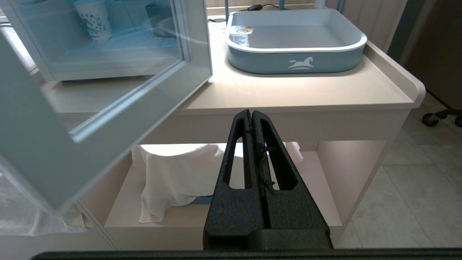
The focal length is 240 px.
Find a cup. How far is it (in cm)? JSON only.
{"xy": [95, 20], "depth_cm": 58.3}
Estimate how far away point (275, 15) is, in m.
0.78
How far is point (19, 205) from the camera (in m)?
0.82
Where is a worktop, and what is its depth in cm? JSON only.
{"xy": [306, 90], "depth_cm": 49.2}
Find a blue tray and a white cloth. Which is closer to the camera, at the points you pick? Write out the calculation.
Blue tray: pixel (325, 61), depth ~ 52.8 cm
White cloth: pixel (173, 181), depth ~ 76.5 cm
Depths: 52.8 < 76.5
Answer: blue tray
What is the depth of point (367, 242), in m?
1.12
